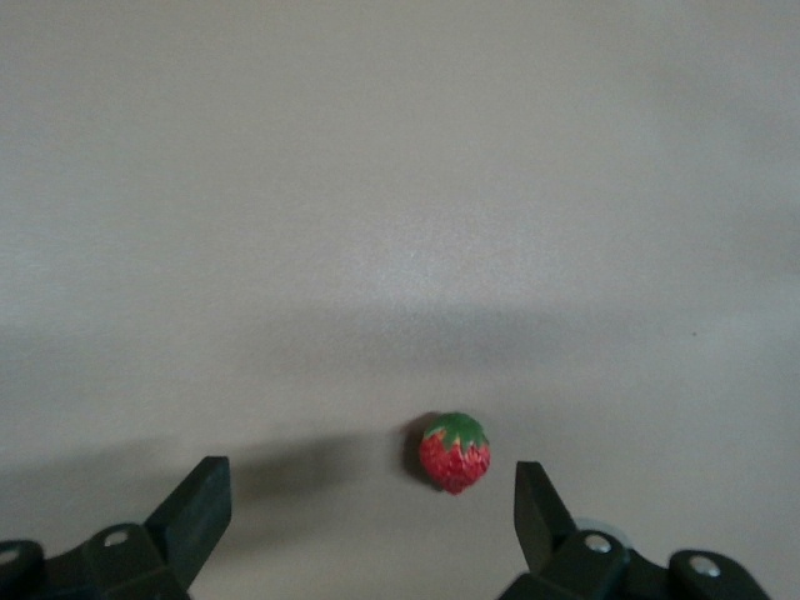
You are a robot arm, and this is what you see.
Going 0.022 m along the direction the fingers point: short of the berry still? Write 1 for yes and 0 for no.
1
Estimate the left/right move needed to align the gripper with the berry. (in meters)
right 0.033 m
